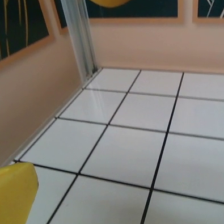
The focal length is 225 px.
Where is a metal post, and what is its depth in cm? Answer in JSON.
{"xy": [78, 17], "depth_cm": 52.5}
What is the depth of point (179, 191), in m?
0.260
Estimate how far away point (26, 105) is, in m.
0.411
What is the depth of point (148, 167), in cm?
29.3
